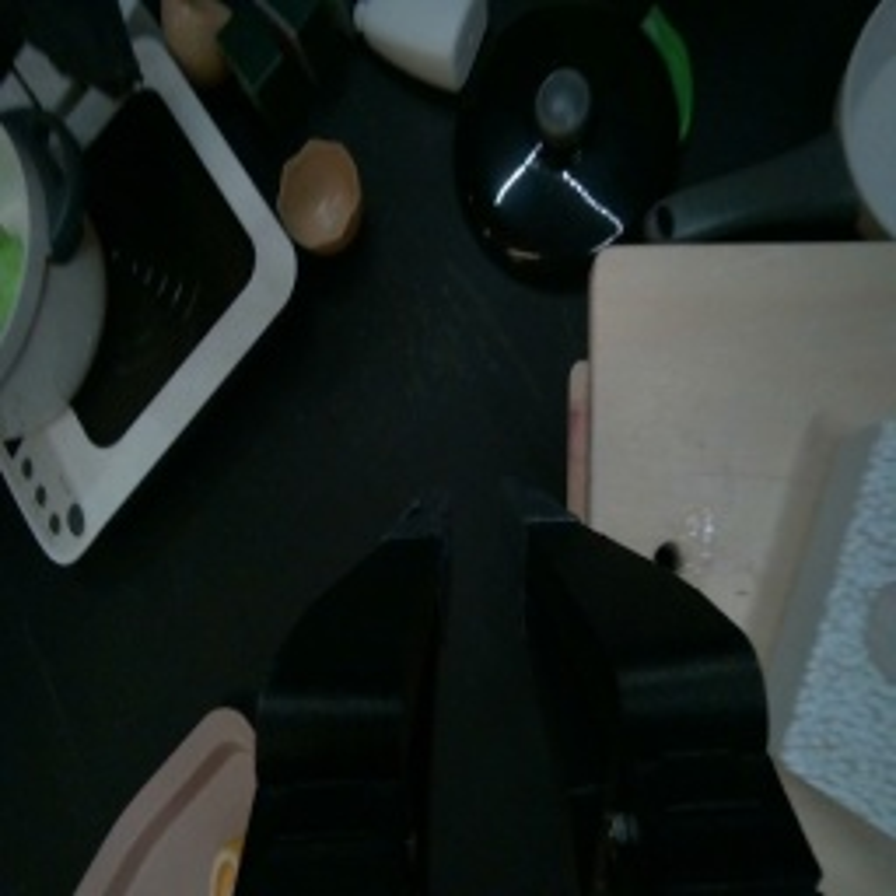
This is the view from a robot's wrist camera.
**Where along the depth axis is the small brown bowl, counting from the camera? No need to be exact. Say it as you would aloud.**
Thirty-two centimetres

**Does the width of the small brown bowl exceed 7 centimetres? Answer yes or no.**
No

